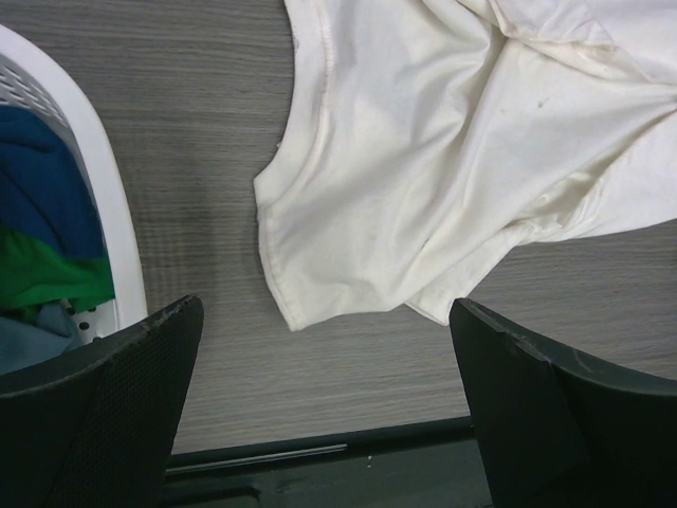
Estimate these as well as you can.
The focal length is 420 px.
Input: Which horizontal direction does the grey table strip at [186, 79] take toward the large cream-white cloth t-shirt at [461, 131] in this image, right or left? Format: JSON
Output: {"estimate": "right"}
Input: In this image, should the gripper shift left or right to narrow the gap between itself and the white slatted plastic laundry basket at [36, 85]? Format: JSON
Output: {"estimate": "left"}
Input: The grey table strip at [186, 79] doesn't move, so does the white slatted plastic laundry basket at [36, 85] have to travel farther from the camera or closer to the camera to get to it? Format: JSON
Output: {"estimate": "farther"}
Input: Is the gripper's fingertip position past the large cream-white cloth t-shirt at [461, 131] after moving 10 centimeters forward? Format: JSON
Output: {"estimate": false}
